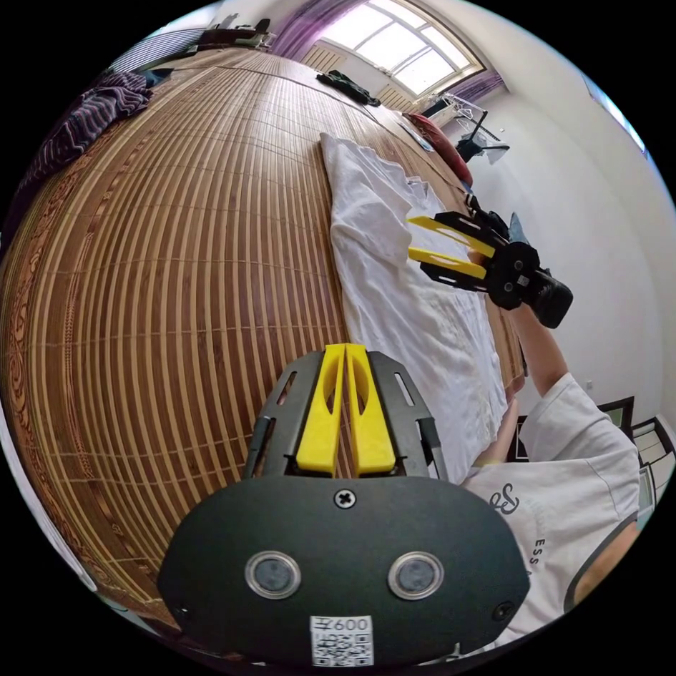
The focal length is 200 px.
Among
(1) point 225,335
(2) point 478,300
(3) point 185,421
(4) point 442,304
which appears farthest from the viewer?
(2) point 478,300

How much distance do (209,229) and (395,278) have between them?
18.62 inches

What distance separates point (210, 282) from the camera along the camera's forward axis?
0.891 feet

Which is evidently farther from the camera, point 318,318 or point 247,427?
point 318,318

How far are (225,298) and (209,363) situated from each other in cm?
10.2

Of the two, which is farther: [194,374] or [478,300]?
[478,300]

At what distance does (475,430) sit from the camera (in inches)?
27.32

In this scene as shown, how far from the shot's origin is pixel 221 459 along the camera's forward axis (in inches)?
8.83

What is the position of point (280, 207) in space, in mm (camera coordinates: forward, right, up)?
(386, -129, 292)

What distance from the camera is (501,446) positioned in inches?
41.52

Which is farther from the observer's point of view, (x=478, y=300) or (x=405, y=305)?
(x=478, y=300)

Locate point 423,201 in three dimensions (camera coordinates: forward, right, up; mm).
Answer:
(890, 459, 748)

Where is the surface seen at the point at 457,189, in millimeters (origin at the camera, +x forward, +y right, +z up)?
(1589, 1270, 1617)

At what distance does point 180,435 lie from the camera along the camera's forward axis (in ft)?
0.66

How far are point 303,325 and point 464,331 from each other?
0.74 meters

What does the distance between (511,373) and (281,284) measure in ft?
6.06

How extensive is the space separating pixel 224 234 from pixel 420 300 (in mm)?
562

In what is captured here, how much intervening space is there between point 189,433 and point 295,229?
1.402 feet

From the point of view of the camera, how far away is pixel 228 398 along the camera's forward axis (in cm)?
25.5

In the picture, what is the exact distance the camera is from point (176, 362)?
220 millimetres

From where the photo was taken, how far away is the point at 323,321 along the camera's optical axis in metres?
0.40

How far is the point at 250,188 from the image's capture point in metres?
0.34

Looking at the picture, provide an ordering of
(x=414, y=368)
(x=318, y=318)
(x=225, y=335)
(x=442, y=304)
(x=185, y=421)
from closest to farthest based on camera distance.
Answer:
(x=185, y=421), (x=225, y=335), (x=318, y=318), (x=414, y=368), (x=442, y=304)
